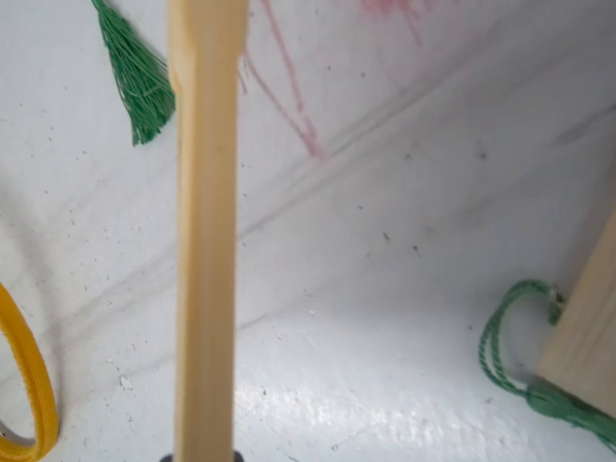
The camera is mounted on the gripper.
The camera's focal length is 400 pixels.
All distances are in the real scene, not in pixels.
[INFO] distance from point 371,289 to point 569,310: 49 mm
[INFO] estimated depth of point 10,169: 219 mm
[INFO] point 325,21 camera depth: 142 mm
[INFO] direct distance point 10,169–point 29,61: 65 mm
[INFO] point 255,64 depth from viewpoint: 152 mm
[INFO] direct distance point 499,203–point 255,64: 91 mm
[INFO] point 499,203 depth value: 129 mm
[INFO] further back: point 29,61 or point 371,289: point 29,61
